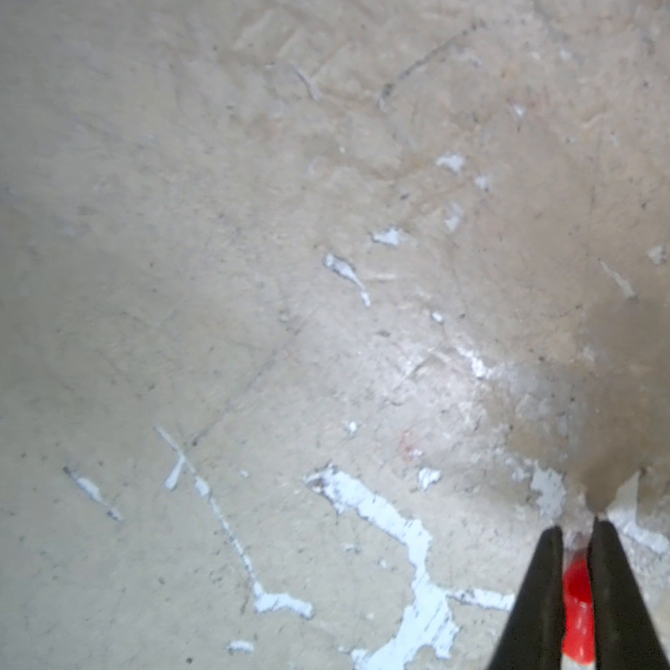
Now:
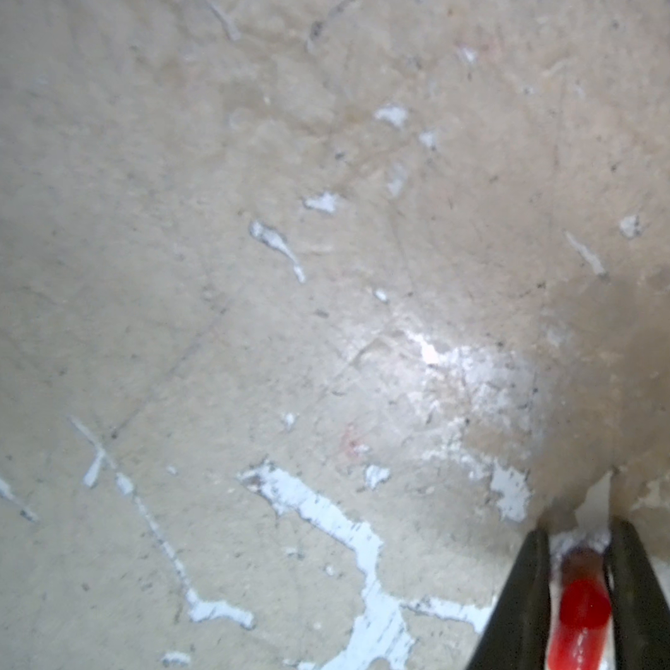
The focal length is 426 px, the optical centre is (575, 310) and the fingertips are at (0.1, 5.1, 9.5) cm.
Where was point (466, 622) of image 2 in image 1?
[506, 611]
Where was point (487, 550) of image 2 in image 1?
[526, 544]
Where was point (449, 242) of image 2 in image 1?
[498, 270]
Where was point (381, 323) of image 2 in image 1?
[436, 341]
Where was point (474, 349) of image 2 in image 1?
[518, 363]
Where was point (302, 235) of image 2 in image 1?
[369, 265]
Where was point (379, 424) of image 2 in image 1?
[432, 430]
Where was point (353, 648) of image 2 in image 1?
[402, 636]
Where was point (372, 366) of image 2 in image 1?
[428, 379]
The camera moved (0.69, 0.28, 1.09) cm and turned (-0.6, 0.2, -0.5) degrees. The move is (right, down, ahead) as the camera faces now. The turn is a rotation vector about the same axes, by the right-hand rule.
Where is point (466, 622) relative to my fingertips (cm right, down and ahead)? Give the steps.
Same point in image 1: (506, 611)
Lens distortion: small
Corrected for the turn = (506, 611) rotated by (0.6, -0.2, 0.5) degrees = (502, 604)
Shift in x = 502 − 466 = 36 px
Pixels from centre = 502 − 575 = -73 px
Depth = (focal length × move right − pixels from centre × move ahead) / shift = (426 × 0.69 − (-73) × 1.09) / 36 = (293.94 − (-79.57)) / 36 = 373.51 / 36 = 10.4 cm
Right of the camera ≈ -2.7 cm
Down from the camera ≈ 7.1 cm
From the fingertips = (right, down, depth) − fingertips = (-2.7, 7.1, 10.4) − (0.1, 5.1, 9.5) = (-2.8, 2.0, 0.9) cm
Between the fingers? no
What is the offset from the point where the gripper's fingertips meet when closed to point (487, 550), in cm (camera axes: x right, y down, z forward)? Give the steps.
Same point in image 1: (526, 544)
Lens distortion: small
Corrected for the turn = (526, 544) rotated by (0.6, -0.2, 0.5) degrees = (523, 538)
Shift in x = 523 − 487 = 36 px
Pixels from centre = 523 − 575 = -52 px
Depth = (focal length × move right − pixels from centre × move ahead) / shift = (426 × 0.69 − (-52) × 1.09) / 36 = (293.94 − (-56.68)) / 36 = 350.62 / 36 = 9.7 cm
Right of the camera ≈ -2.0 cm
Down from the camera ≈ 5.2 cm
From the fingertips = (right, down, depth) − fingertips = (-2.0, 5.2, 9.7) − (0.1, 5.1, 9.5) = (-2.1, 0.1, 0.2) cm
Between the fingers? maybe
